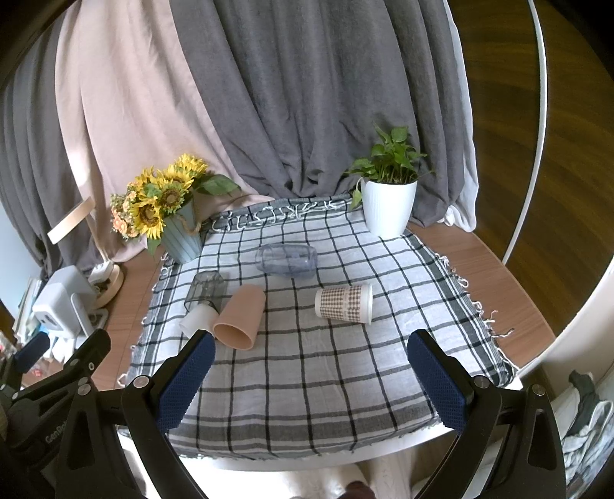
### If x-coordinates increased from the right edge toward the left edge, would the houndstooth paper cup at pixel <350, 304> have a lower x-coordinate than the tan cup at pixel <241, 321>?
yes

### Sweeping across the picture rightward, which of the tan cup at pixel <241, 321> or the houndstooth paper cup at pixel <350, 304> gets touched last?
the houndstooth paper cup

